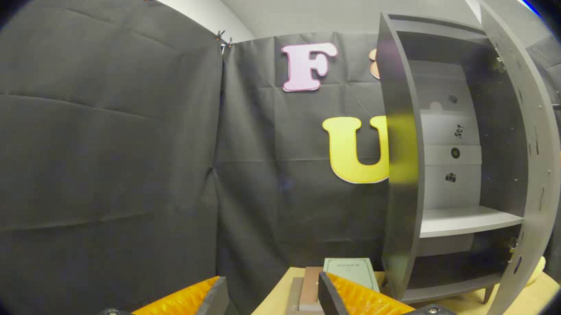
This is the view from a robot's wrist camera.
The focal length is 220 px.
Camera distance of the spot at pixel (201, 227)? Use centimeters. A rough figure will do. 90 centimetres.
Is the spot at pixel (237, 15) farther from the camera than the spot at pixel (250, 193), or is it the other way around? The spot at pixel (237, 15).
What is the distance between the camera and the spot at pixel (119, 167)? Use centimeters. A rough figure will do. 59 centimetres.
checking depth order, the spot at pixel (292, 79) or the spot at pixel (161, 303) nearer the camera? The spot at pixel (161, 303).
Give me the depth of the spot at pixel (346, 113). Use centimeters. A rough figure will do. 94 centimetres.
